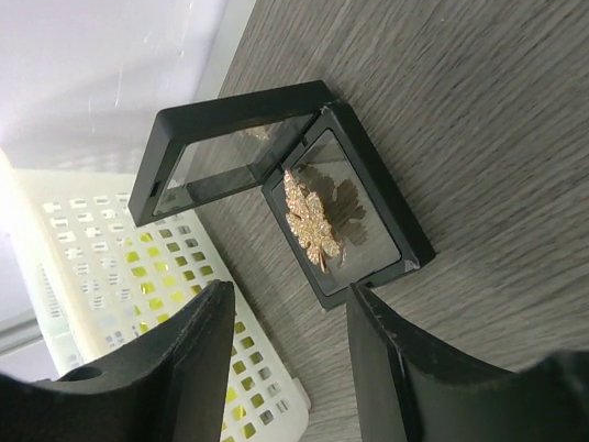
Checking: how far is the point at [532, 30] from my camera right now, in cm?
11.0
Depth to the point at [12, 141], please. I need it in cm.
25.4
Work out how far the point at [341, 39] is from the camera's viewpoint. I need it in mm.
161
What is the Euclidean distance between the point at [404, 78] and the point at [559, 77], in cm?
4.8
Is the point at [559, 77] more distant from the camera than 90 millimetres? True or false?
True
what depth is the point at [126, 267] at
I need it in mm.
239
